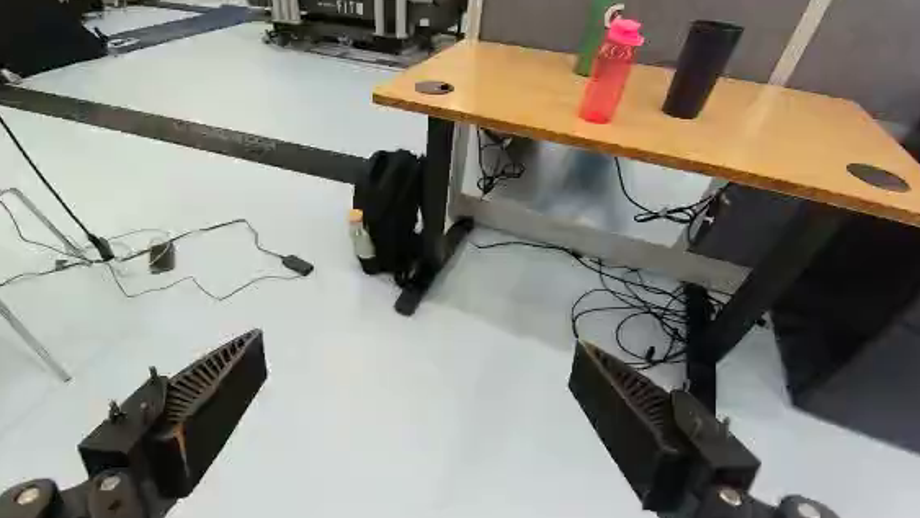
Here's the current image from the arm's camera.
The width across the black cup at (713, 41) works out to 3.2 in.
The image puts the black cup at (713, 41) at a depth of 28.0 in.
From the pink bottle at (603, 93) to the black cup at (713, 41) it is 8.5 in.
